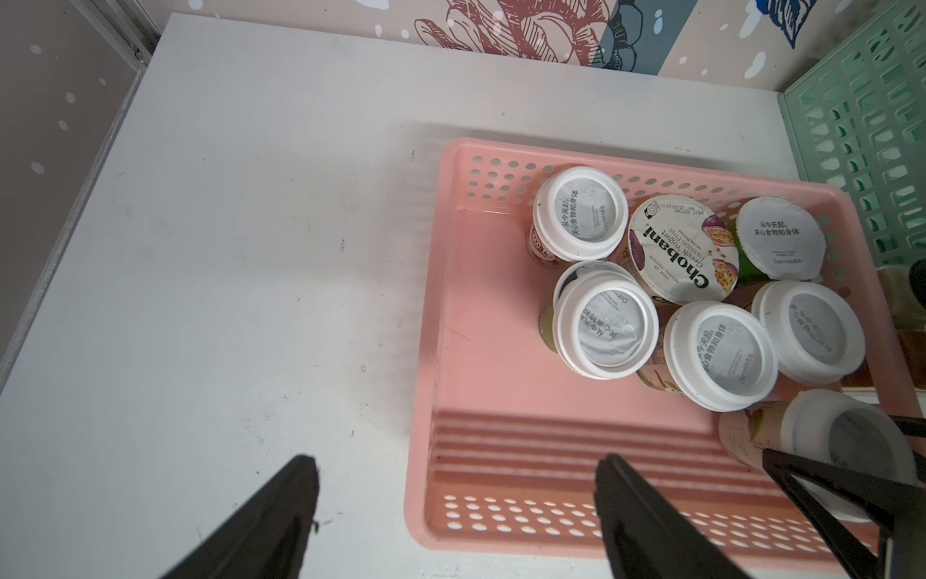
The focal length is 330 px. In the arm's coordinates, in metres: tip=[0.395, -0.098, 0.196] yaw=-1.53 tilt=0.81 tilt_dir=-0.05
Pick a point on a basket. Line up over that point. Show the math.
Basket: at (429, 325)
Going straight down, the gripper lands at: (437, 426)
Error right in the picture ≈ -0.010 m
Error up in the picture ≈ 0.060 m
Picture right, in the arm's axes = (cos(yaw), sin(yaw)) = (cos(-1.53), sin(-1.53)) = (0.041, -0.999)
Picture up, in the arm's axes = (-sin(yaw), cos(yaw)) = (0.999, 0.041)
Move = error right × picture right + error up × picture up = -0.010 × (0.041, -0.999) + 0.060 × (0.999, 0.041) = (0.060, 0.012) m
Target = tip + move = (0.395, -0.098) + (0.060, 0.012) = (0.455, -0.086) m
Distance to move = √(0.060² + 0.012²) = 0.061 m
Lined up before the move (within 0.02 m)? 0.061 ≥ 0.02, so no
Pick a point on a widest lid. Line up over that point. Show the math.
Widest lid: at (684, 248)
Going straight down, the gripper lands at: (437, 426)
Error right in the picture ≈ 0.201 m
Error up in the picture ≈ 0.131 m
Picture right, in the arm's axes = (cos(yaw), sin(yaw)) = (cos(-1.53), sin(-1.53)) = (0.041, -0.999)
Picture up, in the arm's axes = (-sin(yaw), cos(yaw)) = (0.999, 0.041)
Move = error right × picture right + error up × picture up = 0.201 × (0.041, -0.999) + 0.131 × (0.999, 0.041) = (0.139, -0.195) m
Target = tip + move = (0.395, -0.098) + (0.139, -0.195) = (0.534, -0.293) m
Distance to move = √(0.139² + (-0.195)²) = 0.239 m
Lined up before the move (within 0.02 m)? 0.239 ≥ 0.02, so no
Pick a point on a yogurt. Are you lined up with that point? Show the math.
Yogurt: at (722, 355)
Going straight down, the gripper lands at: (437, 426)
Error right in the picture ≈ 0.196 m
Error up in the picture ≈ 0.046 m
Picture right, in the arm's axes = (cos(yaw), sin(yaw)) = (cos(-1.53), sin(-1.53)) = (0.041, -0.999)
Picture up, in the arm's axes = (-sin(yaw), cos(yaw)) = (0.999, 0.041)
Move = error right × picture right + error up × picture up = 0.196 × (0.041, -0.999) + 0.046 × (0.999, 0.041) = (0.054, -0.194) m
Target = tip + move = (0.395, -0.098) + (0.054, -0.194) = (0.449, -0.292) m
Distance to move = √(0.054² + (-0.194)²) = 0.201 m
Lined up (within 0.02 m)? 0.201 ≥ 0.02, so no
